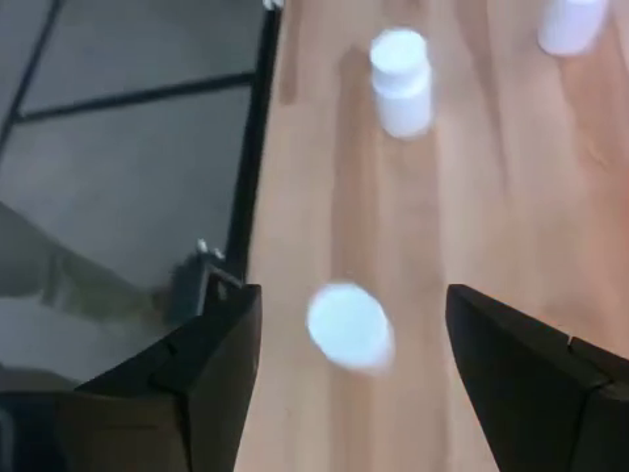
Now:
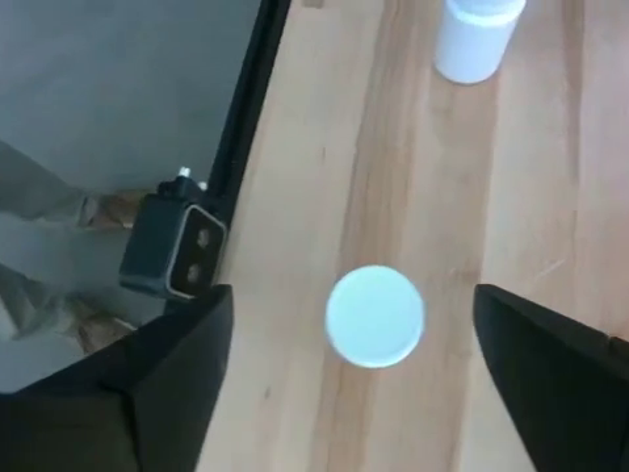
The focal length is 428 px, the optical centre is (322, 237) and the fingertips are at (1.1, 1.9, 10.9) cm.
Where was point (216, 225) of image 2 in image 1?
[232, 285]
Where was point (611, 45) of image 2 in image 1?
[517, 86]
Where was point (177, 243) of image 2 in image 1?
[202, 298]
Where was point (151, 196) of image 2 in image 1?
[180, 268]
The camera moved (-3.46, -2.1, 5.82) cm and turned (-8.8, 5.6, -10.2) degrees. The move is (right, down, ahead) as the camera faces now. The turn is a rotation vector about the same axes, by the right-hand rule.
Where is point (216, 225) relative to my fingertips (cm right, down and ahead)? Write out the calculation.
Same point in image 1: (232, 285)
Lens distortion: small
With the camera's turn undone = (232, 285) rotated by (8.8, -5.6, 10.2) degrees = (186, 199)
Parallax in x = 186 - 216 = -30 px
Pixels from centre = 186 - 322 = -136 px
Depth = (focal length * move right - pixels from centre * move ahead) / parallax = (428 * (-3.46) - (-136) * 5.82) / (-30) = (-1480.88 - (-791.52)) / (-30) = -689.36 / (-30) = 23.0 cm
Right of the camera = (x - centre x) * depth / focal length = (216 - 322) * 23.0 / 428 = -5.7 cm
Down from the camera = (y - centre y) * depth / focal length = (225 - 237) * 23.0 / 428 = -0.6 cm
Offset = (right, down, depth) - fingertips = (-5.7, -0.6, 23.0) - (1.1, 1.9, 10.9) = (-6.8, -2.5, 12.1) cm
Would the fingertips close on that exact spot? no
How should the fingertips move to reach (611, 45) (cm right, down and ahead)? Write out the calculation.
Same point in image 1: (517, 86)
Lens distortion: small
With the camera's turn undone = (517, 86) rotated by (8.8, -5.6, 10.2) degrees = (508, 51)
Parallax in x = 508 - 611 = -103 px
Pixels from centre = 508 - 322 = 186 px
Depth = (focal length * move right - pixels from centre * move ahead) / parallax = (428 * (-3.46) - 186 * 5.82) / (-103) = (-1480.88 - 1082.52) / (-103) = -2563.4 / (-103) = 24.9 cm
Right of the camera ≈ 17.0 cm
Down from the camera ≈ -11.3 cm
Offset = (right, down, depth) - fingertips = (17.0, -11.3, 24.9) - (1.1, 1.9, 10.9) = (15.9, -13.2, 14.0) cm
Would the fingertips close on that exact spot? no
